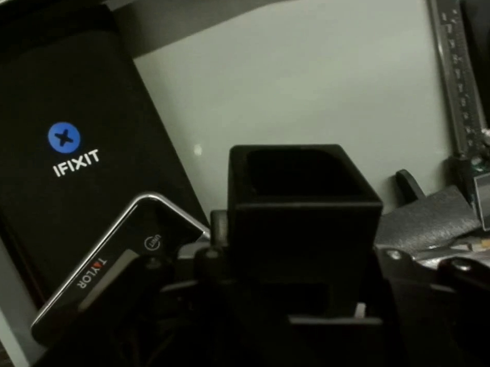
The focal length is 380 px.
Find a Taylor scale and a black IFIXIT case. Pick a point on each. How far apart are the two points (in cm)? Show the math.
Taylor scale: pixel (158, 223), depth ≈ 25.9 cm
Black IFIXIT case: pixel (34, 98), depth ≈ 24.8 cm
Gap in the image plane ≈ 11.4 cm
Depth gap = 25.9 - 24.8 = 1.1 cm
Distance = √(gap in the image plane² + depth gap²) = √(11.4² + 1.1²) = 11.5 cm
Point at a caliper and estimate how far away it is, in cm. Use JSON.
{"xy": [458, 82], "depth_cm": 26.4}
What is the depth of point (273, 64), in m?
0.273
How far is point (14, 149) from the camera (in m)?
0.257
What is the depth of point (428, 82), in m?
0.270
